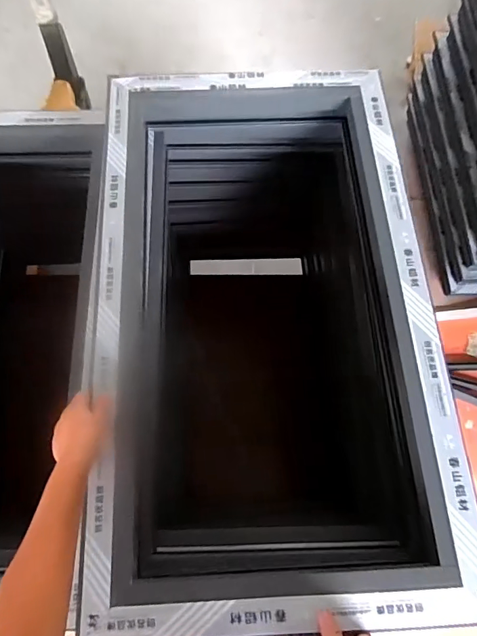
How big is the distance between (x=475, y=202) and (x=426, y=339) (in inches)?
40.18

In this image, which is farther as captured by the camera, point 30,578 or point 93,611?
point 93,611

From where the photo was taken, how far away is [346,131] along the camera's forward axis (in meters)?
0.88

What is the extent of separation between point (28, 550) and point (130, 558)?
155 mm

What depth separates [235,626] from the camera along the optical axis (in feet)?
1.61

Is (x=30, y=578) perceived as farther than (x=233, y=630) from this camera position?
No

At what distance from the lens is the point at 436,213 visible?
1.70m

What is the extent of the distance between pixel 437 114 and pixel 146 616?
6.244 feet

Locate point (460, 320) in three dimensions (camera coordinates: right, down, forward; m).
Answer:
(0.819, 0.016, 1.559)

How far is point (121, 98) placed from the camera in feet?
2.69

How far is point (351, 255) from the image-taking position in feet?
3.03

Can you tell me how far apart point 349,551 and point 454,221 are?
1.32m

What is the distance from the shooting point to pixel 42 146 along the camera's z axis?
46.13 inches

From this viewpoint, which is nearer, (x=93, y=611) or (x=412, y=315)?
(x=93, y=611)

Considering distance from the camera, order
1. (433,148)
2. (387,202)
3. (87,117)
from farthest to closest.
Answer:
(433,148), (87,117), (387,202)

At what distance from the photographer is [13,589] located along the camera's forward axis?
0.38 metres

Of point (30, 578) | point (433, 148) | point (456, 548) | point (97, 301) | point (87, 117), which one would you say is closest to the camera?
point (30, 578)

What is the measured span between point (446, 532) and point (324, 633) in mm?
214

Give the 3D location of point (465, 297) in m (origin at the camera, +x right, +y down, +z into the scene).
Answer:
(0.859, -0.073, 1.608)

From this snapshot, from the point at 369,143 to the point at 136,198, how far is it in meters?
0.45

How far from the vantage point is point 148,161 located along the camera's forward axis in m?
0.85

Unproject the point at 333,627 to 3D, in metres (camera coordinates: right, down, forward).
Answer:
(0.118, 0.388, 0.489)

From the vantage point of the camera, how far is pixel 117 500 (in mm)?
546
